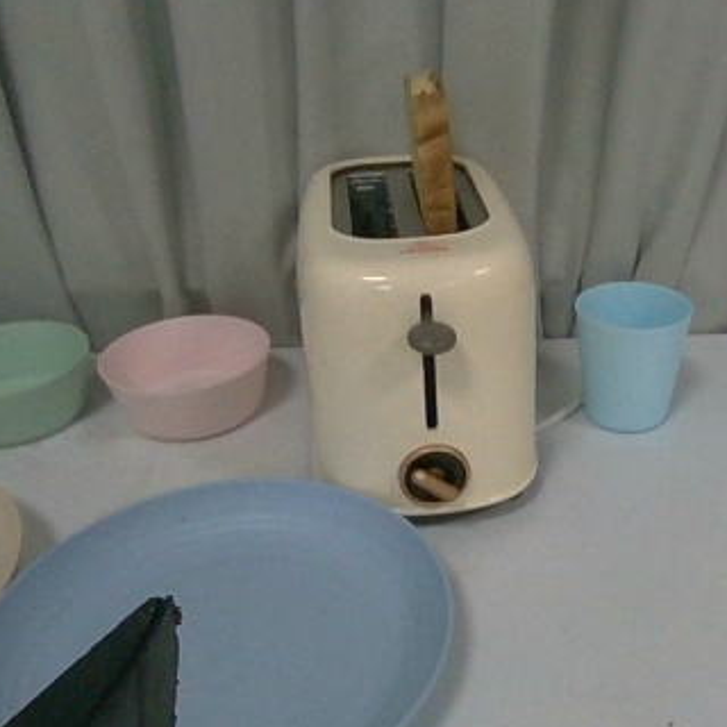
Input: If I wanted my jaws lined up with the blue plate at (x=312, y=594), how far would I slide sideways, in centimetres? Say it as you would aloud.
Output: left seven centimetres
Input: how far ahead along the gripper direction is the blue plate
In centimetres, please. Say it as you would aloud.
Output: twenty-nine centimetres
